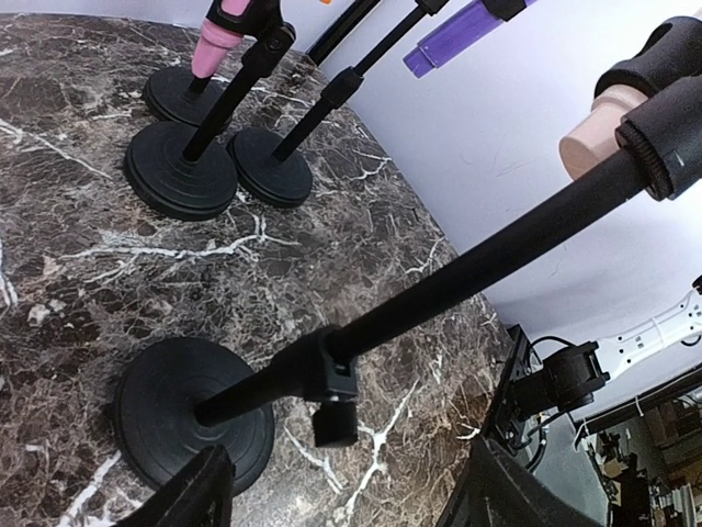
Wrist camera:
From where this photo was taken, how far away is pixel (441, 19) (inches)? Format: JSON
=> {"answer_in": 24.2}
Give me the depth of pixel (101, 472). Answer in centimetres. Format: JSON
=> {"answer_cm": 16.3}
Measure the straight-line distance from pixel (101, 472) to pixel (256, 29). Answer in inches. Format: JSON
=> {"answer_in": 11.4}
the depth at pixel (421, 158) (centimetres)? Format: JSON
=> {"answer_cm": 72.2}
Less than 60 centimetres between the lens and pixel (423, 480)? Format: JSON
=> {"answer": true}
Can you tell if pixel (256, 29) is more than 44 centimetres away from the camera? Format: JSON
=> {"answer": false}
